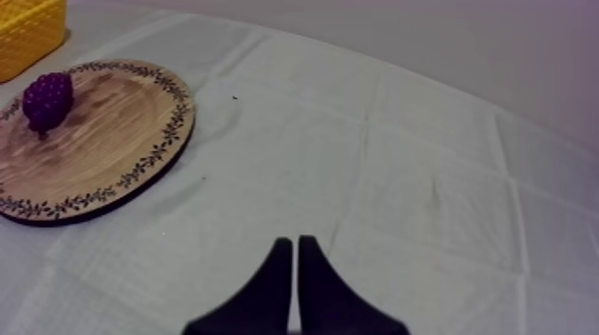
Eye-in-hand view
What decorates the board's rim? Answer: A dark pattern of leafy vines runs around the rim.
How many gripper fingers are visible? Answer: Two gripper fingers are visible.
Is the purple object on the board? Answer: Yes, the purple object is resting on the board.
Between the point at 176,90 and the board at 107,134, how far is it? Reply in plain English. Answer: About 10.5 centimetres apart.
